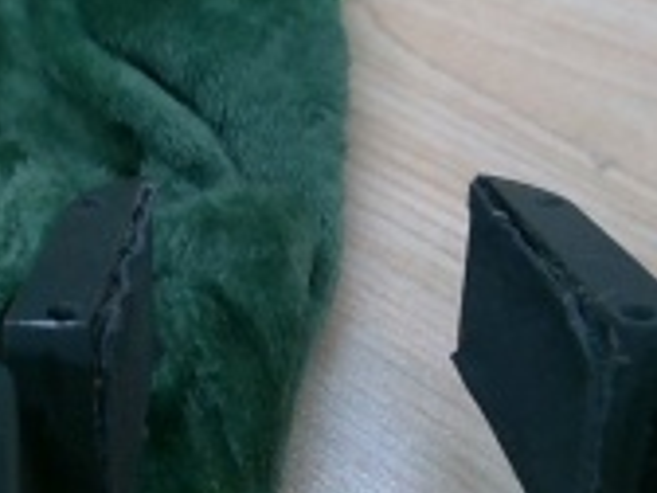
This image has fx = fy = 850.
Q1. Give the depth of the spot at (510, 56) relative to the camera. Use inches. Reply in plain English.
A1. Measured from the camera, the spot at (510, 56) is 6.8in away.

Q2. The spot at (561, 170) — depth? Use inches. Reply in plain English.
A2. The spot at (561, 170) has a depth from the camera of 6.3in.

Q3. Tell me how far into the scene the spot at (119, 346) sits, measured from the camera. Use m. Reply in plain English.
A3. In camera coordinates, the spot at (119, 346) has a depth of 0.077m.

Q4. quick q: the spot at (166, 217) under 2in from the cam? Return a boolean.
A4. false

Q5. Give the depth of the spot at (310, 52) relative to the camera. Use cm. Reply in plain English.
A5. The distance from the camera to the spot at (310, 52) is 14.9cm.

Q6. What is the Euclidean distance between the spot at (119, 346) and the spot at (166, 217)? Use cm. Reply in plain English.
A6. The direct distance between the spot at (119, 346) and the spot at (166, 217) works out to 3.1cm.

